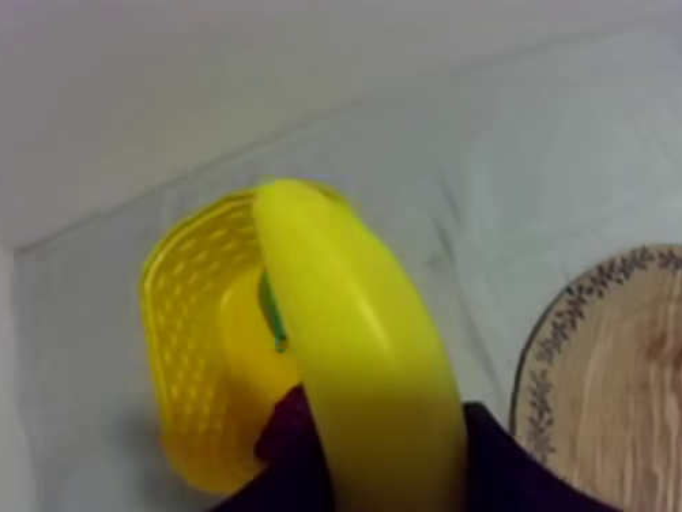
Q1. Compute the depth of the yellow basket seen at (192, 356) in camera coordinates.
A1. 42.9 cm

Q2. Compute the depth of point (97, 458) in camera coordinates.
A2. 49.8 cm

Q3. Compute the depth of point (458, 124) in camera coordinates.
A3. 54.1 cm

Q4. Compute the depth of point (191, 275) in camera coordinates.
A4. 45.3 cm

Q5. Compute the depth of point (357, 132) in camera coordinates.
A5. 56.1 cm

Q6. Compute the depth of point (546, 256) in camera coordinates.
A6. 47.2 cm

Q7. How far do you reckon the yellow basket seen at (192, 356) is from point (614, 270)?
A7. 38.9 cm

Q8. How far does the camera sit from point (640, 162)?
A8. 48.4 cm

